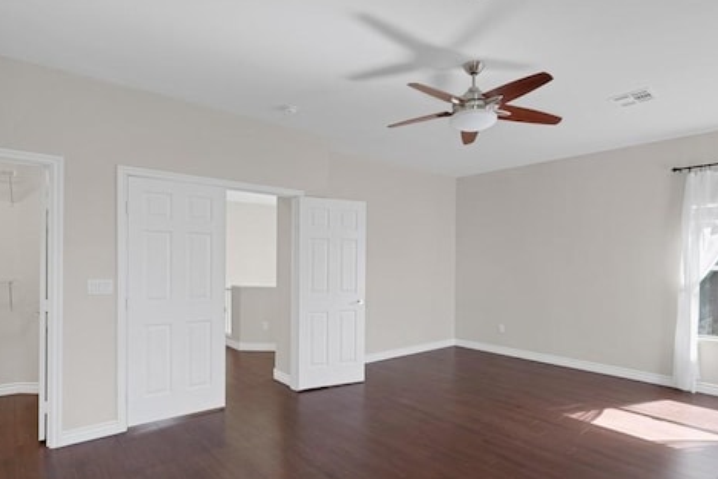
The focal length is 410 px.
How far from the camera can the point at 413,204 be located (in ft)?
21.7

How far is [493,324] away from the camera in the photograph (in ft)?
21.3

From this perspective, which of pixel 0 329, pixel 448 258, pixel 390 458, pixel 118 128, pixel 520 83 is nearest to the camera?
pixel 520 83

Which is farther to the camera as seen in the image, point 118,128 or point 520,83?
point 118,128

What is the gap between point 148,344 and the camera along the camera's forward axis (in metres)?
3.76

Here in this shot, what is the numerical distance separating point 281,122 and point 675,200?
4601 millimetres

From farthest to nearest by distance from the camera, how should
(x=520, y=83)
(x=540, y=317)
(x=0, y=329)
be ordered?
1. (x=540, y=317)
2. (x=0, y=329)
3. (x=520, y=83)

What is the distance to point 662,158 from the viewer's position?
4.83 m

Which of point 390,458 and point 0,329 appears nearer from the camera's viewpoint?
point 390,458

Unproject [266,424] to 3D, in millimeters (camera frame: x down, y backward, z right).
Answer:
(1684, -3732, -831)

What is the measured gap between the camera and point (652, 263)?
190 inches

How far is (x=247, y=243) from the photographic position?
8342mm

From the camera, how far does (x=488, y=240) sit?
664 centimetres

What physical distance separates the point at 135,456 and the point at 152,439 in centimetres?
30

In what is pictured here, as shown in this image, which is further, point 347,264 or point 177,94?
point 347,264

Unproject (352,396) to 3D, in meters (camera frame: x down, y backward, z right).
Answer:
(1.74, -4.49, -0.06)

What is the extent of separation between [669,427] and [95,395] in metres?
4.94

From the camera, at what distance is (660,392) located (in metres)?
4.41

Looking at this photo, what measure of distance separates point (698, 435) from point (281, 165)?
4654mm

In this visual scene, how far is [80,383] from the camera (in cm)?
341

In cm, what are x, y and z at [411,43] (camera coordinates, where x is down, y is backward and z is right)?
(-132, -285, 37)

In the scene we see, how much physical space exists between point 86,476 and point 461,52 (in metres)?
3.90

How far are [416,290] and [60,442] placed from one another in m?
4.69
